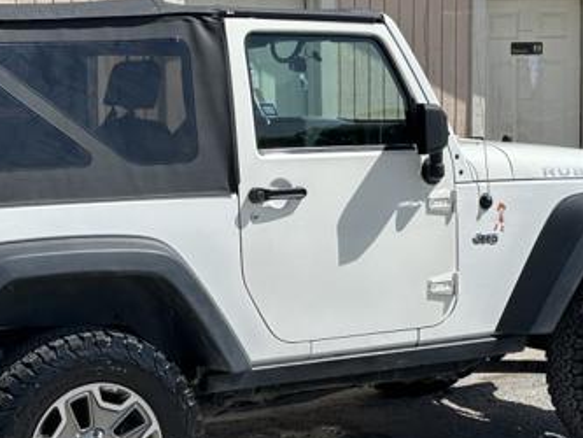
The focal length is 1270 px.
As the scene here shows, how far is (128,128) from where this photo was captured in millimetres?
4565

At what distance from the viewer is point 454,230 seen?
17.2ft

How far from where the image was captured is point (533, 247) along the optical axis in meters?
5.47

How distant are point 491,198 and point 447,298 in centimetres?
46

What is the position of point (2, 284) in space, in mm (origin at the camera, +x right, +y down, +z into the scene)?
(-945, 215, 4116)

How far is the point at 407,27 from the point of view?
874 centimetres

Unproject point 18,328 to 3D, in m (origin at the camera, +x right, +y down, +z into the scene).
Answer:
(-0.97, 0.39, 4.47)

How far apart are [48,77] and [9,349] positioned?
0.97m

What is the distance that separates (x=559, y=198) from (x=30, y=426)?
2.52 m

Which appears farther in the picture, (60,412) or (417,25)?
(417,25)

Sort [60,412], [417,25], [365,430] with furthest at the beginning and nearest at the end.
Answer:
[417,25], [365,430], [60,412]

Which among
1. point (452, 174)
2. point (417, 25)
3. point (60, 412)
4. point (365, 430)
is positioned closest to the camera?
point (60, 412)

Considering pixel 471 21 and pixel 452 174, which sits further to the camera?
pixel 471 21

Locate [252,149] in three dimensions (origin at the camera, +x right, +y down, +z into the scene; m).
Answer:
(-0.14, -0.26, 4.76)

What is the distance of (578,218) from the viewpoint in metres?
5.41

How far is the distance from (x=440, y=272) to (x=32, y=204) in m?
1.76

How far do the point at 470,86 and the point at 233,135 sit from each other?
4.55 m

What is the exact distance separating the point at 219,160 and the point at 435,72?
14.5 feet

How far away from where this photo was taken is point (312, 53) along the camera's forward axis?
505 centimetres

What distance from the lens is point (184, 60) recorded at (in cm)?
469

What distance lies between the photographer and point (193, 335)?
15.3ft

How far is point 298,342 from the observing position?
4.88 m

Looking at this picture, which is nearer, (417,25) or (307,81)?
(307,81)
